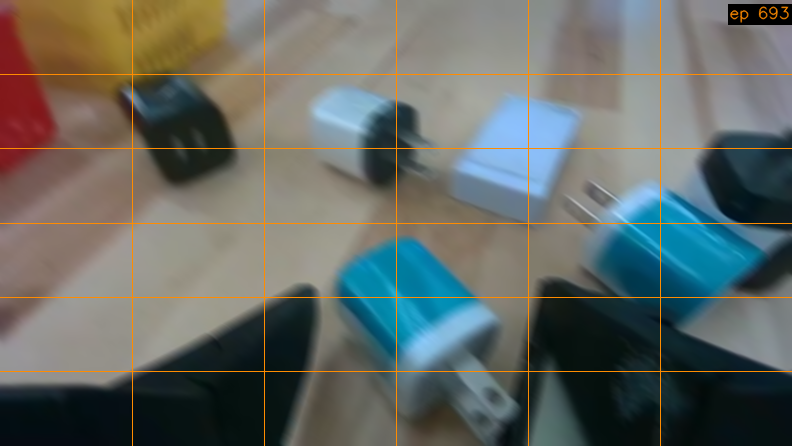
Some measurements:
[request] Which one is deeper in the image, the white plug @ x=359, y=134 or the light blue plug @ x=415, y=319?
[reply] the white plug
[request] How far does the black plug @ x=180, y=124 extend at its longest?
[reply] about 4.8 cm
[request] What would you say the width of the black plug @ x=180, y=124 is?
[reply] about 3.1 cm
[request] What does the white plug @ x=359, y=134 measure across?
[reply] about 4.6 cm
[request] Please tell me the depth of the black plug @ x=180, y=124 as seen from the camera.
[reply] about 16.2 cm
